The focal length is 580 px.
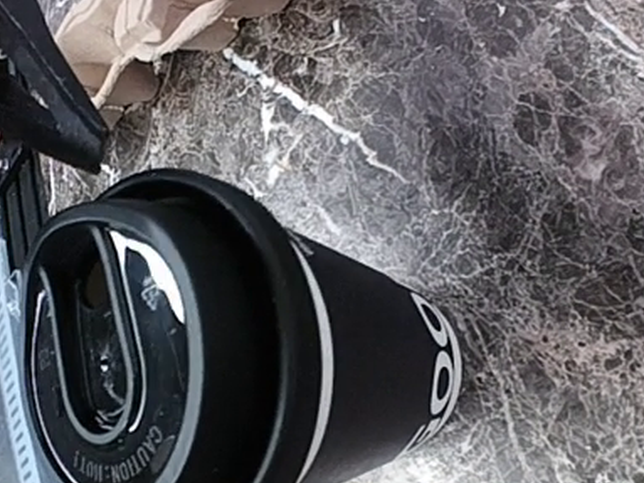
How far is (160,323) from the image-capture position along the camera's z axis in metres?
0.10

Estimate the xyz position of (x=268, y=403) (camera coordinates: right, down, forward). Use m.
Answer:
(-0.010, 0.030, 0.103)

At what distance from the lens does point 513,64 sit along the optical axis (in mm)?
200

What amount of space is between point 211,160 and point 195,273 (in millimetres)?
205

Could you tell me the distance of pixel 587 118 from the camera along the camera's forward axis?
0.18 meters

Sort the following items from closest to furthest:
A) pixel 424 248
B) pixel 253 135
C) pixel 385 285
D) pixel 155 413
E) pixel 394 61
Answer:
pixel 155 413 < pixel 385 285 < pixel 424 248 < pixel 394 61 < pixel 253 135

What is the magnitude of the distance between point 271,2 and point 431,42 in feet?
0.30

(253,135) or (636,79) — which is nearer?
(636,79)

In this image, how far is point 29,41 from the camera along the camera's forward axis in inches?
5.22

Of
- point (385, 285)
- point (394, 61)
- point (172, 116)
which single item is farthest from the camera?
point (172, 116)

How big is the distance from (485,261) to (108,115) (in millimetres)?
266

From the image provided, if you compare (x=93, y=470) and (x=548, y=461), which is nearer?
(x=93, y=470)

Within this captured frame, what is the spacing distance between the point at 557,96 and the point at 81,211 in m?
0.16

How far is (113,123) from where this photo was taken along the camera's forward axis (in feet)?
1.19

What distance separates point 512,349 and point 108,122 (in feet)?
0.96

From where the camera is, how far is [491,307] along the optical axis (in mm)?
191

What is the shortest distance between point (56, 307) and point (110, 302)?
0.054 ft

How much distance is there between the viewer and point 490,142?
0.20m

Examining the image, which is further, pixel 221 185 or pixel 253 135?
pixel 253 135

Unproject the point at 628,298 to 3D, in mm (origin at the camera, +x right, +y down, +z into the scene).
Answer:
(96, 16, 162)

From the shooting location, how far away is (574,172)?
180 millimetres

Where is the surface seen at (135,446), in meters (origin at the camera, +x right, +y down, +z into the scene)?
(-0.036, 0.040, 0.103)

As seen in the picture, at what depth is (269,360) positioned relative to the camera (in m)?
0.10
